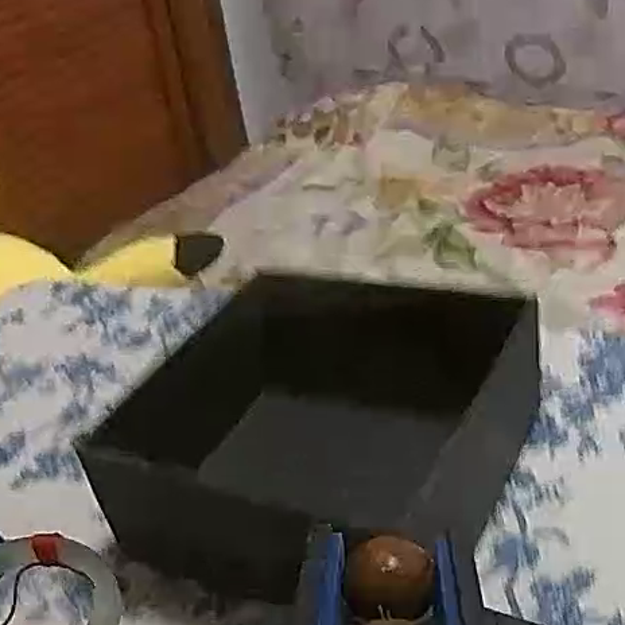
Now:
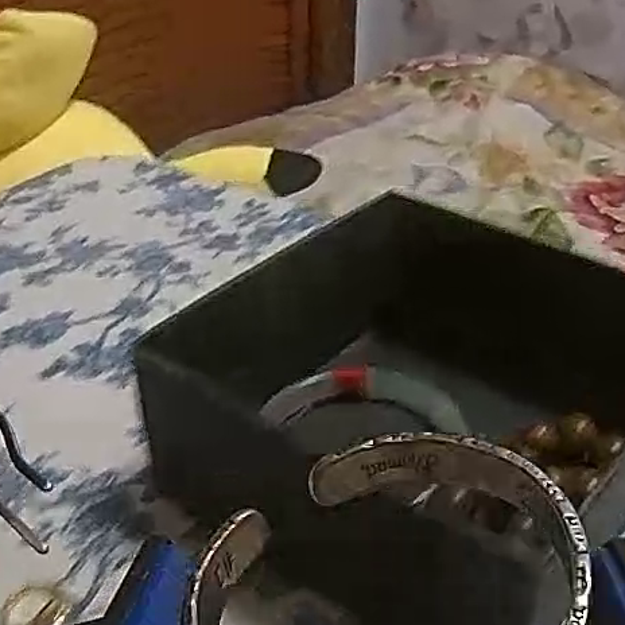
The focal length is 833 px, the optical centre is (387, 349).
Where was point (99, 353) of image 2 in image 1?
[55, 458]
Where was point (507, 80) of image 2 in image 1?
[384, 110]
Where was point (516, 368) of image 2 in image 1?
[391, 387]
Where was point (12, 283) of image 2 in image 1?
out of view
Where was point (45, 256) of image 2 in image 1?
out of view
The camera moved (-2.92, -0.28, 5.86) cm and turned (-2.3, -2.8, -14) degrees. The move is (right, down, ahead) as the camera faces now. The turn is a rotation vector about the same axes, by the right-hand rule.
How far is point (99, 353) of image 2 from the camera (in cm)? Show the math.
In image 1: (55, 458)
Lens distortion: too large to triangulate
Depth: about 31.2 cm
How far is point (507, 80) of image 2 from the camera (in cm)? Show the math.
In image 1: (384, 110)
Lens distortion: too large to triangulate
Depth: about 136.3 cm
